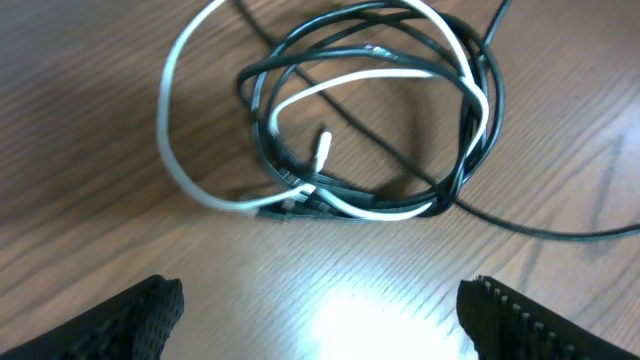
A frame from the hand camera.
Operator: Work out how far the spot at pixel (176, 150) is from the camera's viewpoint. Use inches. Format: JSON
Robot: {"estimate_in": 8.2}
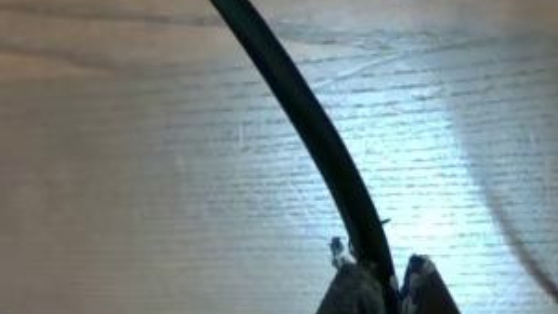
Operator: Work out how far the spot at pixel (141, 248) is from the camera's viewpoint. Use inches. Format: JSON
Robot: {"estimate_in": 11.5}
